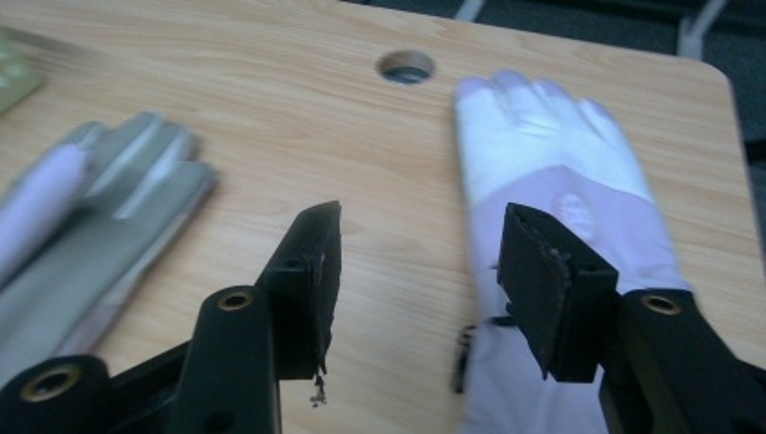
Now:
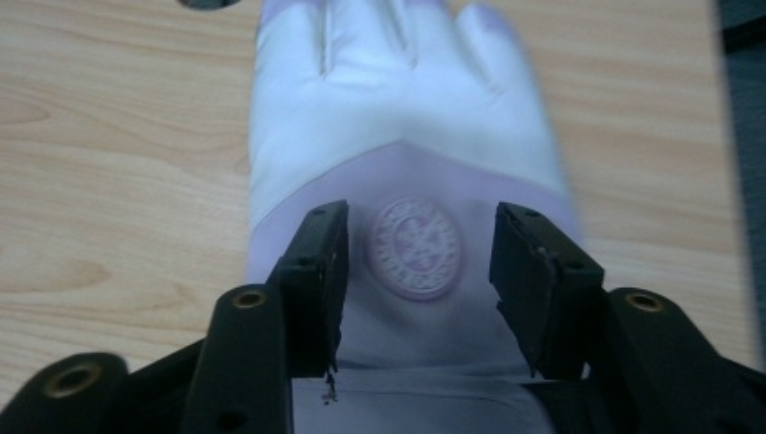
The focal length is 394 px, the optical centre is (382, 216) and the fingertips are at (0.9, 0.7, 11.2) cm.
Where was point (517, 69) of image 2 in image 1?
[621, 137]
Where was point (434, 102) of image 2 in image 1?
[578, 148]
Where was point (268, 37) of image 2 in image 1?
[469, 105]
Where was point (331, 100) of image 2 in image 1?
[523, 140]
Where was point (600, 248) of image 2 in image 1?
[677, 247]
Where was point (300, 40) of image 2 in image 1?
[494, 108]
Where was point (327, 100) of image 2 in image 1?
[520, 140]
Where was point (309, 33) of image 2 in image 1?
[497, 105]
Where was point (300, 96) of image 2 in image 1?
[501, 137]
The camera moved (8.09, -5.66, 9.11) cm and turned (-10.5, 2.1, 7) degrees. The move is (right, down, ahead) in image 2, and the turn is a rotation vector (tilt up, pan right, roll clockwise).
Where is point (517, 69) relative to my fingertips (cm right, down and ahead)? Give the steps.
In image 1: (621, 137)
Lens distortion: small
With the camera's turn undone = (621, 137) rotated by (10.5, -2.1, -7) degrees = (600, 31)
Disparity in x = 600 - 517 = 83 px
Pixels from centre = 600 - 382 = 218 px
Depth = (focal length * move right - pixels from centre * move ahead) / disparity = (394 * 8.09 - 218 * 9.11) / 83 = (3187.46 - 1985.98) / 83 = 1201.48 / 83 = 14.5 cm
Right of the camera = (x - centre x) * depth / focal length = (517 - 382) * 14.5 / 394 = 5.0 cm
Down from the camera = (y - centre y) * depth / focal length = (69 - 216) * 14.5 / 394 = -5.4 cm
From the fingertips = (right, down, depth) - fingertips = (5.0, -5.4, 14.5) - (0.9, 0.7, 11.2) = (4.1, -6.1, 3.3) cm
Between the fingers? no
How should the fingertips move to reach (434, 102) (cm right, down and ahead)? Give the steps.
In image 1: (578, 148)
Lens distortion: small
With the camera's turn undone = (578, 148) rotated by (10.5, -2.1, -7) degrees = (556, 48)
Disparity in x = 556 - 434 = 122 px
Pixels from centre = 556 - 382 = 174 px
Depth = (focal length * move right - pixels from centre * move ahead) / disparity = (394 * 8.09 - 174 * 9.11) / 122 = (3187.46 - 1585.14) / 122 = 1602.32 / 122 = 13.1 cm
Right of the camera = (x - centre x) * depth / focal length = (434 - 382) * 13.1 / 394 = 1.7 cm
Down from the camera = (y - centre y) * depth / focal length = (102 - 216) * 13.1 / 394 = -3.8 cm
From the fingertips = (right, down, depth) - fingertips = (1.7, -3.8, 13.1) - (0.9, 0.7, 11.2) = (0.8, -4.5, 1.9) cm
Between the fingers? no
